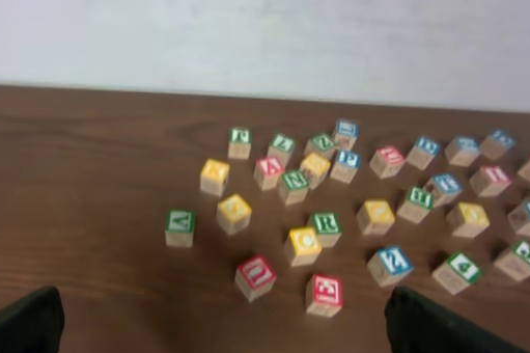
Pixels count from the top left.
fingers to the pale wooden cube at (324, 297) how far Something like 27.1 cm.
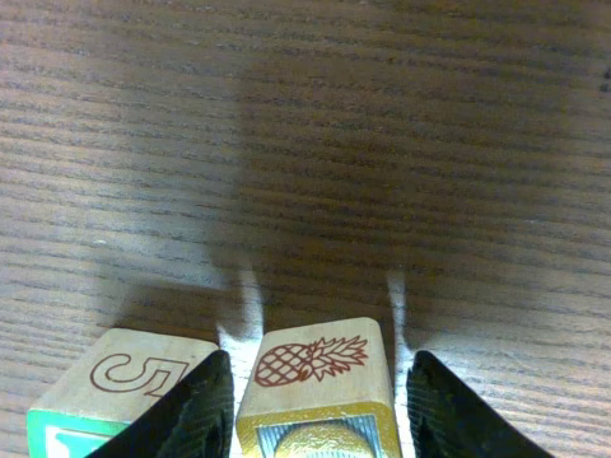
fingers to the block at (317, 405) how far Something like 2.0 cm.
